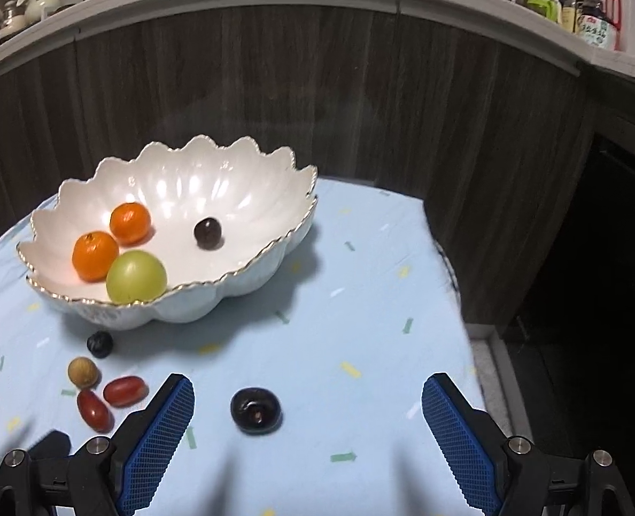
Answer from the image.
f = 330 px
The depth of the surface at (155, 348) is 21cm.
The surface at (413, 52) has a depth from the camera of 44cm.
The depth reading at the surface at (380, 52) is 44cm.
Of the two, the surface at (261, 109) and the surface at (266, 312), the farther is the surface at (261, 109).
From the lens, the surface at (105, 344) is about 20cm away.
